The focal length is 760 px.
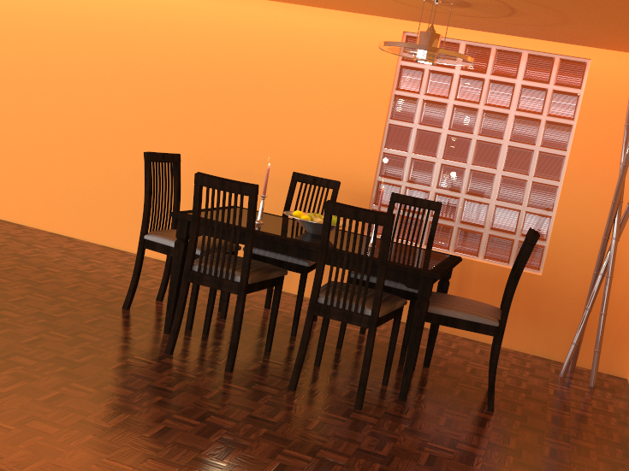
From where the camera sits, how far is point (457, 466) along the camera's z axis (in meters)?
2.66

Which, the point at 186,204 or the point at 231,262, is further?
the point at 186,204

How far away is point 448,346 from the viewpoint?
4248mm

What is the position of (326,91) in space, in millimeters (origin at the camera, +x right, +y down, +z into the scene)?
(75, -885, 4674)

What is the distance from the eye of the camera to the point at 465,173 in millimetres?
4455

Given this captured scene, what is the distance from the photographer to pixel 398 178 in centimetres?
460

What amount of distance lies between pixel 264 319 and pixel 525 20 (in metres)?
2.01

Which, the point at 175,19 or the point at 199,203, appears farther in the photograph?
the point at 175,19

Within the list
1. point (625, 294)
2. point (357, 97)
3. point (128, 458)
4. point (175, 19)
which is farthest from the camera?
point (175, 19)

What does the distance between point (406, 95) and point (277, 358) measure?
1.89 m

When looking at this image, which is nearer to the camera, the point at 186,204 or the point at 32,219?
the point at 186,204

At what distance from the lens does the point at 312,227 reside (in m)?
3.54

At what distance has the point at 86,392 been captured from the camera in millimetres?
2730

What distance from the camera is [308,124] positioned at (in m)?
4.73

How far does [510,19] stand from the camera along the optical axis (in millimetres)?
3450

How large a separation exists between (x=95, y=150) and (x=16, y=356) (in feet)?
8.25

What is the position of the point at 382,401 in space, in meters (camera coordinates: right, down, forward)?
(0.28, 0.70, 3.18)

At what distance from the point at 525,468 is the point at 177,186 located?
2.23 m

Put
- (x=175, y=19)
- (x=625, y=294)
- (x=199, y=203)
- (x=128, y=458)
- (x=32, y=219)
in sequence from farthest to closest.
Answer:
(x=32, y=219), (x=175, y=19), (x=625, y=294), (x=199, y=203), (x=128, y=458)

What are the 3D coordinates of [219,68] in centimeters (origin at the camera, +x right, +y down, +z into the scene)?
(-61, -107, 489)

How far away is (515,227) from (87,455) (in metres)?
2.89

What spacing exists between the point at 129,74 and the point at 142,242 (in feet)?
5.73

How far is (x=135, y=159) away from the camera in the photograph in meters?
5.13
